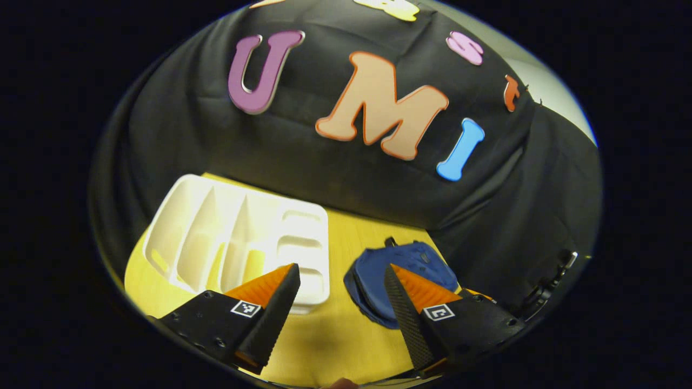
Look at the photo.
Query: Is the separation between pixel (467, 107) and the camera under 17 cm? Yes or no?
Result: No.
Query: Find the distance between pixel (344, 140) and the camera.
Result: Estimated at 47.4 cm.
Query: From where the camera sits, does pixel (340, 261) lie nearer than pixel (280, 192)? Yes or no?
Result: Yes.
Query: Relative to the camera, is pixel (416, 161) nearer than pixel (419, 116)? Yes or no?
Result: No.
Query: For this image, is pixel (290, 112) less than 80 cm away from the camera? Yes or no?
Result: Yes.
